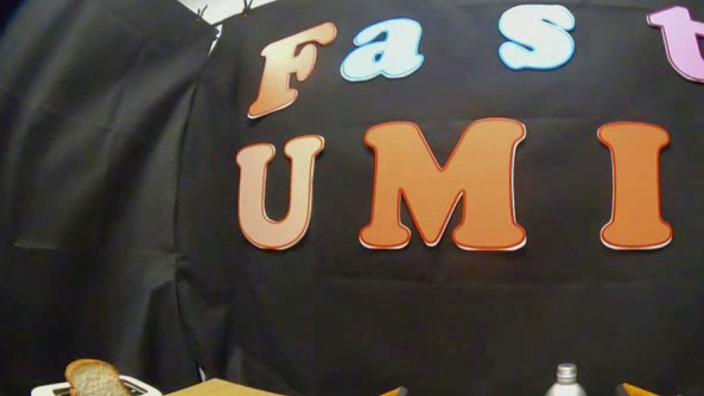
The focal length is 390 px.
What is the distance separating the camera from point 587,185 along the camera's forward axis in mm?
718

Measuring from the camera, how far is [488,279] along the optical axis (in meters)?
0.77

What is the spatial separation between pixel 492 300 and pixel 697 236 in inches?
19.48

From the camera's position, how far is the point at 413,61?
1004 mm

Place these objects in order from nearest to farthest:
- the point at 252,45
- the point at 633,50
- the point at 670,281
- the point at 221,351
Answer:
the point at 670,281 → the point at 633,50 → the point at 221,351 → the point at 252,45

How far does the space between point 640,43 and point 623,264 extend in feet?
2.22

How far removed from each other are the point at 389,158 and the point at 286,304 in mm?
512

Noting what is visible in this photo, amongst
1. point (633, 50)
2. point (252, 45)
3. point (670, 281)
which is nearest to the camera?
point (670, 281)

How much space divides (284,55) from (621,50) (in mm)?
1039

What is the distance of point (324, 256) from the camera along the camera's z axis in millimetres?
976

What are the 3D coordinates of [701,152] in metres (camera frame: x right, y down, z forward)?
(0.760, -0.148, 0.613)

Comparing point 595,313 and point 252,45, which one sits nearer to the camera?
point 595,313

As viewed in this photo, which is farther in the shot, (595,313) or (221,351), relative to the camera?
(221,351)

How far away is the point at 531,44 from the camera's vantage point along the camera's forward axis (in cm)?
87.0

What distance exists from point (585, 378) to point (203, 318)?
3.703 feet

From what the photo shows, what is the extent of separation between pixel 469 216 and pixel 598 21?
71.0 cm

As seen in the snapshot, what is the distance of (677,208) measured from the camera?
0.62m

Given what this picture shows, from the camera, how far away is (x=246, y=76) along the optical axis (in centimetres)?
132.1

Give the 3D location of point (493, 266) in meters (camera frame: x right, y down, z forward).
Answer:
(0.295, 0.167, 0.773)

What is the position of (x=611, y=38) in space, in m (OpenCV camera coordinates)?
(0.613, -0.509, 0.771)

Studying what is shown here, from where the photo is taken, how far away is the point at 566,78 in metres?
0.80

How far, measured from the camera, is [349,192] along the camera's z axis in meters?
0.98
